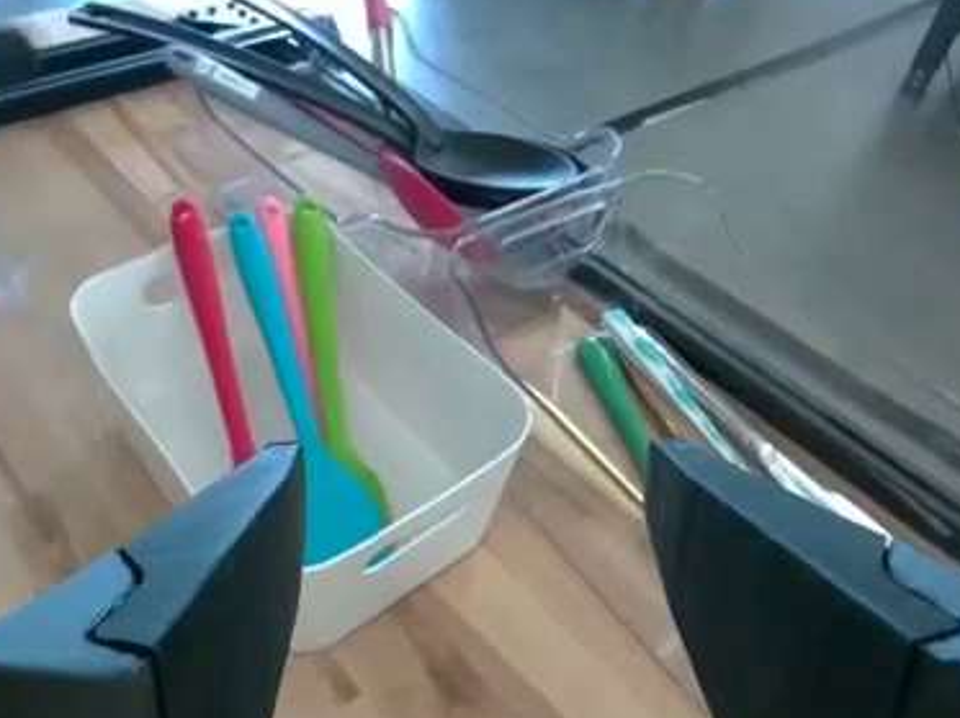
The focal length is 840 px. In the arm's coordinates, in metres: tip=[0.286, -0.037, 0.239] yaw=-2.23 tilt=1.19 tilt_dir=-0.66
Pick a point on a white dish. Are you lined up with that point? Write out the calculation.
White dish: at (446, 436)
Spot straight below the gripper: below the picture
Error right in the picture ≈ 0.007 m
Error up in the picture ≈ 0.208 m
Picture right, in the arm's axes = (cos(yaw), sin(yaw)) = (cos(-2.23), sin(-2.23)) = (-0.612, -0.790)
Picture up, in the arm's axes = (-sin(yaw), cos(yaw)) = (0.790, -0.612)
Move = error right × picture right + error up × picture up = 0.007 × (-0.612, -0.790) + 0.208 × (0.790, -0.612) = (0.160, -0.133) m
Target = tip + move = (0.286, -0.037) + (0.160, -0.133) = (0.446, -0.170) m
Distance to move = √(0.160² + (-0.133)²) = 0.208 m
Lined up (within 0.02 m)? 0.208 ≥ 0.02, so no
